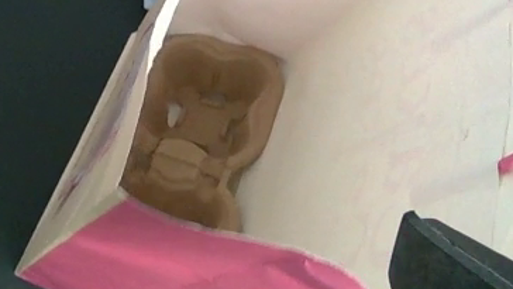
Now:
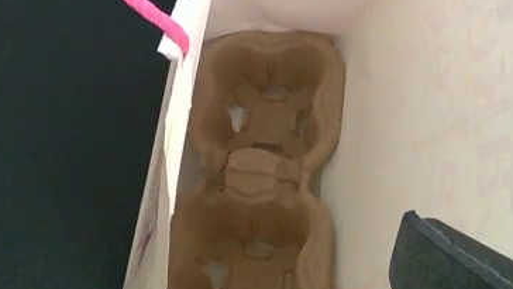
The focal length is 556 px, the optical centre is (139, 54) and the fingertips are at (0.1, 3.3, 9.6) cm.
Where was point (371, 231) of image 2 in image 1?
[278, 227]
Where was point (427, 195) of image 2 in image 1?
[338, 194]
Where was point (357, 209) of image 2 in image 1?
[268, 208]
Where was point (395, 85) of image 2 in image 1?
[327, 103]
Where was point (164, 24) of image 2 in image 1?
out of view
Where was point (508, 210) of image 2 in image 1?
[405, 205]
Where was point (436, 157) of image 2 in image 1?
[352, 163]
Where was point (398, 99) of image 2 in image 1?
[327, 115]
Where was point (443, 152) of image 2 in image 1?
[359, 159]
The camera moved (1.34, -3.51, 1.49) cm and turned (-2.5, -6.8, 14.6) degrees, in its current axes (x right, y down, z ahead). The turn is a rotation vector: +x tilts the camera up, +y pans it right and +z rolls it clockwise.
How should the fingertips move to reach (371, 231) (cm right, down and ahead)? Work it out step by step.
Same point in image 1: (278, 227)
Lens distortion: small
Without the rotation = (278, 227) rotated by (2.5, 6.8, -14.6) degrees = (386, 157)
Parallax in y = 157 - 231 = -74 px
Pixels from centre = 157 - 54 = 103 px
Depth = (focal length * move down - pixels from centre * move ahead) / parallax = (556 * (-3.51) - 103 * 1.49) / (-74) = (-1951.56 - 153.47) / (-74) = -2105.03 / (-74) = 28.4 cm
Right of the camera: about 11.9 cm
Down from the camera: about 9.2 cm
Offset = (right, down, depth) - fingertips = (11.9, 9.2, 28.4) - (0.1, 3.3, 9.6) = (11.8, 5.9, 18.8) cm
Between the fingers? no
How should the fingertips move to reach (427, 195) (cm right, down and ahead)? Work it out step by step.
Same point in image 1: (338, 194)
Lens distortion: small
Without the rotation = (338, 194) rotated by (2.5, 6.8, -14.6) degrees = (441, 110)
Parallax in y = 110 - 195 = -85 px
Pixels from centre = 110 - 54 = 56 px
Depth = (focal length * move down - pixels from centre * move ahead) / parallax = (556 * (-3.51) - 56 * 1.49) / (-85) = (-1951.56 - 83.44) / (-85) = -2035 / (-85) = 23.9 cm
Right of the camera = (x - centre x) * depth / focal length = (427 - 139) * 23.9 / 556 = 12.4 cm
Down from the camera = (y - centre y) * depth / focal length = (195 - 54) * 23.9 / 556 = 6.1 cm
Offset = (right, down, depth) - fingertips = (12.4, 6.1, 23.9) - (0.1, 3.3, 9.6) = (12.3, 2.8, 14.3) cm
Between the fingers? no
